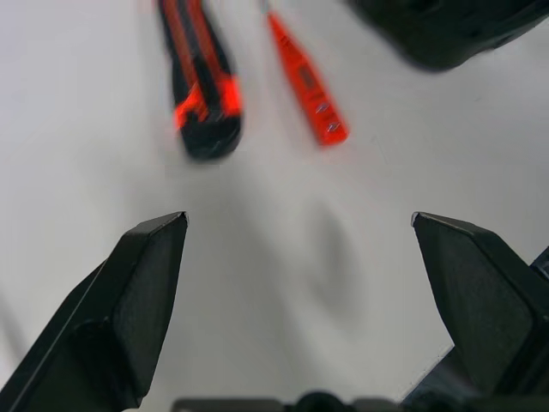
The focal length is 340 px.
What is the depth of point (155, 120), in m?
0.187
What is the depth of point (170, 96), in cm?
19.1
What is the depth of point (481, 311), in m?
0.072
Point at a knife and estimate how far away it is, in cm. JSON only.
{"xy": [202, 85], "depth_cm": 18.1}
